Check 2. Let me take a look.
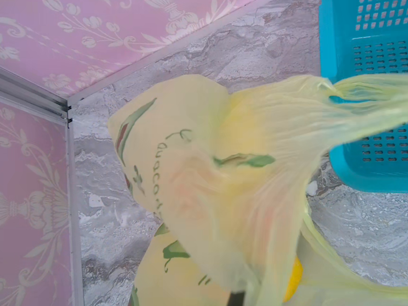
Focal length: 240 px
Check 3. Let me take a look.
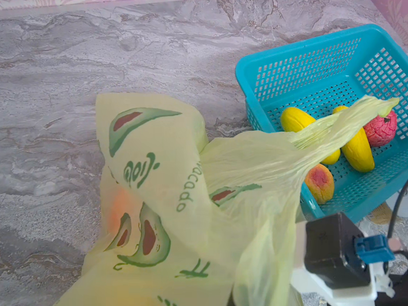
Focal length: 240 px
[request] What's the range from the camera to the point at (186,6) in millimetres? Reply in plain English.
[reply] From the viewpoint of this photo, the point at (186,6) is 524 mm away.
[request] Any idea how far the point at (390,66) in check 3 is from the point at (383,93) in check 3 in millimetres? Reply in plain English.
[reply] A string stretched from the point at (390,66) in check 3 to the point at (383,93) in check 3 would measure 52 mm.
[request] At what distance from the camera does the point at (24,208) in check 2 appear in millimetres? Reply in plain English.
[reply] The camera is separated from the point at (24,208) in check 2 by 476 mm.
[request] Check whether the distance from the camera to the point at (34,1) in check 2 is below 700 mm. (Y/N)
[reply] Y
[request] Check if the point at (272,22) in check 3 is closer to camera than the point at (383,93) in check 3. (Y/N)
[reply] N
